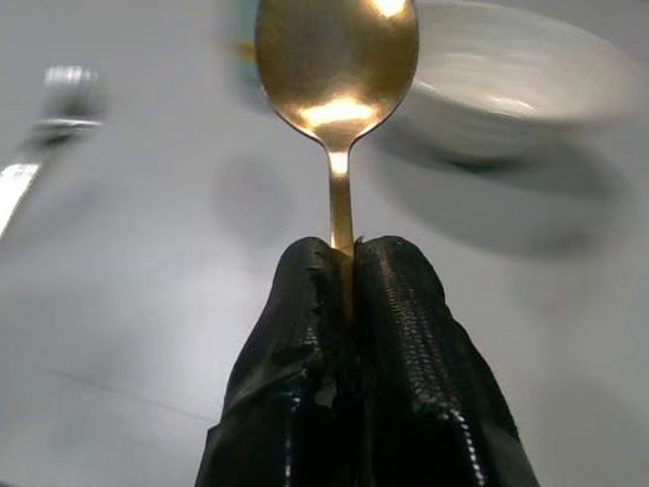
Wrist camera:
Along the viewing direction, how far away is the white bowl at (518, 73)? Answer: Around 32 centimeters.
Please report the distance between the lens and the point at (374, 262). Answer: 9 centimeters, roughly.
The point at (648, 450) closer than 10 centimeters to the lens? Answer: no
What is the distance between the camera and the point at (470, 123)? Answer: About 25 centimeters.
